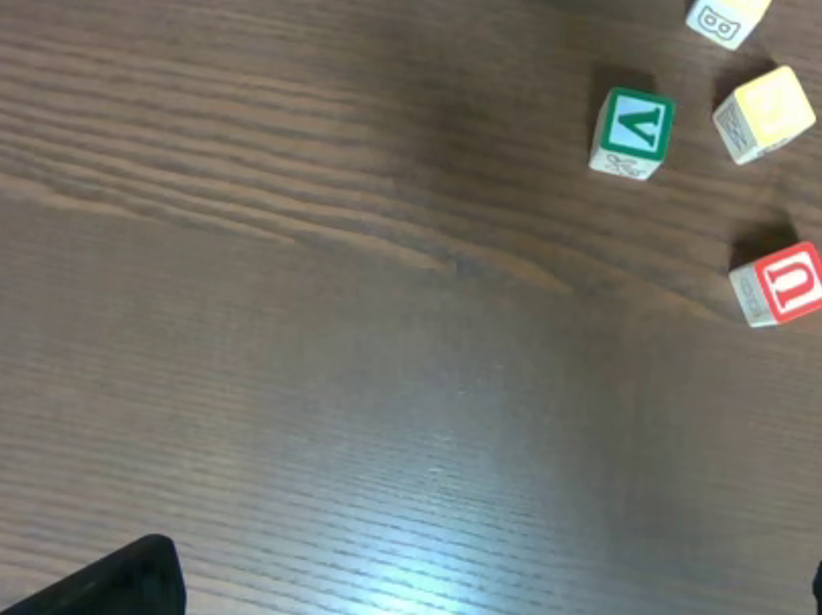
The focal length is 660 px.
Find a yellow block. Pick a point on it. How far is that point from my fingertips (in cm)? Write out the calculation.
Where the fingertips would meet: at (487, 576), depth ≈ 9.5 cm
Yellow block: at (770, 96), depth ≈ 29.9 cm
Forward = object depth - fingertip depth = 29.9 - 9.5 = 20.4 cm
Right of the fingertips ≈ 12.7 cm
Down from the fingertips ≈ -14.6 cm
Straight-line distance = sqrt(forward^2 + right^2 + down^2) = sqrt(20.4^2 + 12.7^2 + (-14.6)^2) = 28.1 cm
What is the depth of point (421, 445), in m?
0.321
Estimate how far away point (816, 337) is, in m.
0.328
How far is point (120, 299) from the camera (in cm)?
32.0
